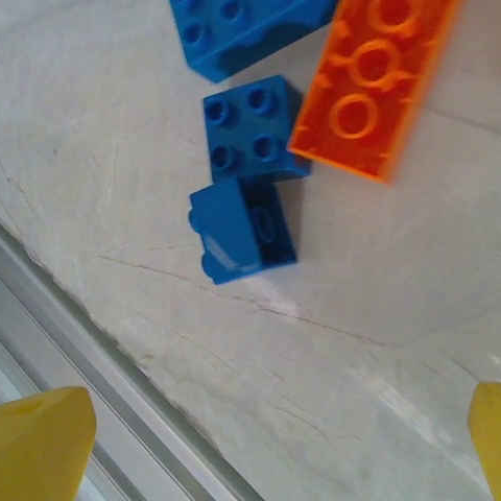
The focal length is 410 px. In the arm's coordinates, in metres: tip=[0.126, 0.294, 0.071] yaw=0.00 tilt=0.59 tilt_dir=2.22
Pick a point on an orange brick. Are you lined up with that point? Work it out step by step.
Orange brick: pixel (373, 84)
Spot straight below the gripper: (342, 347)
Offset right in the image ≈ 0.016 m
Offset up in the image ≈ 0.083 m
Image right, in the arm's axes = (cos(yaw), sin(yaw)) = (cos(0.00), sin(0.00)) = (1.000, 0.000)
Image up, in the arm's axes = (-sin(yaw), cos(yaw)) = (0.000, 1.000)
Move = offset right × image right + offset up × image up = 0.016 × (1.000, 0.000) + 0.083 × (0.000, 1.000) = (0.016, 0.083) m
New position = tip + move = (0.126, 0.294) + (0.016, 0.083) = (0.142, 0.377) m
Length of the move = √(0.016² + 0.083²) = 0.085 m
Lined up (within 0.02 m)? 0.085 ≥ 0.02, so no
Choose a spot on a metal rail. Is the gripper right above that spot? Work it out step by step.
Metal rail: pixel (39, 334)
Spot straight below the gripper: (342, 347)
Offset right in the image ≈ -0.158 m
Offset up in the image ≈ -0.006 m (as if seen from straight overhead; perspective puts the point's pixel above the landing spot)
Image right, in the arm's axes = (cos(yaw), sin(yaw)) = (cos(0.00), sin(0.00)) = (1.000, 0.000)
Image up, in the arm's axes = (-sin(yaw), cos(yaw)) = (0.000, 1.000)
Move = offset right × image right + offset up × image up = -0.158 × (1.000, 0.000) + (-0.006) × (0.000, 1.000) = (-0.158, -0.006) m
New position = tip + move = (0.126, 0.294) + (-0.158, -0.006) = (-0.032, 0.288) m
Length of the move = √((-0.158)² + (-0.006)²) = 0.158 m
Lined up (within 0.02 m)? 0.158 ≥ 0.02, so no
